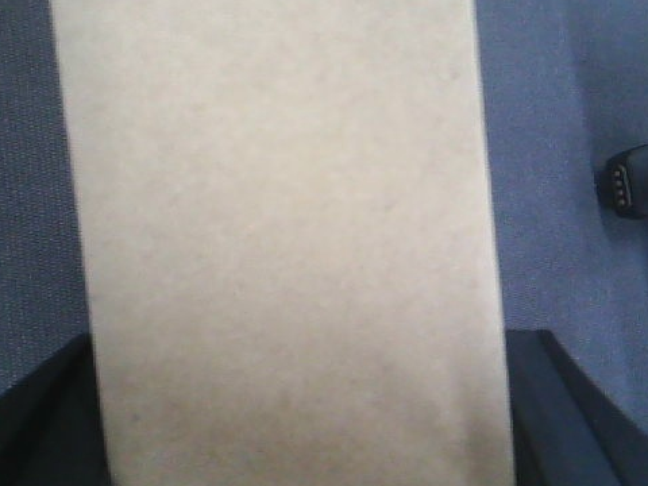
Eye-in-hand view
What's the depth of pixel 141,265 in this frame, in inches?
3.2 in.
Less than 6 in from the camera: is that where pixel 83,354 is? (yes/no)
yes
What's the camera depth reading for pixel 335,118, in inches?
Estimated at 3.1 in.
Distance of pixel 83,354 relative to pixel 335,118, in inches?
Roughly 1.8 in in a straight line.
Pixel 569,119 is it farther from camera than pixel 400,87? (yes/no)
yes
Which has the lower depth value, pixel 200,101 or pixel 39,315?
Should be pixel 200,101.
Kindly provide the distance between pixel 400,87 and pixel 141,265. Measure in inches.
That's roughly 1.5 in.
